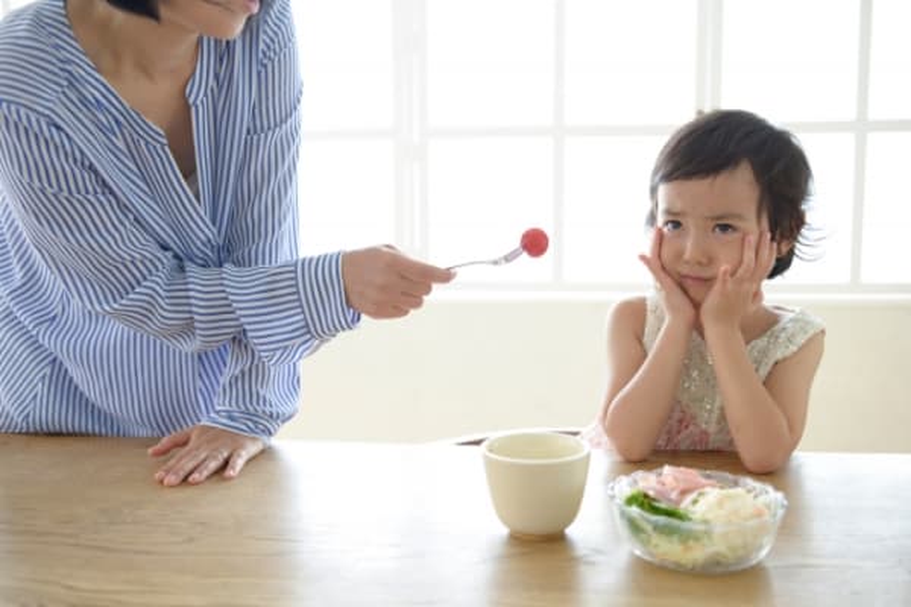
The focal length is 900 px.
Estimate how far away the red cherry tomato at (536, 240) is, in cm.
99.7
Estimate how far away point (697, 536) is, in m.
0.758
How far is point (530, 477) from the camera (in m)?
0.828
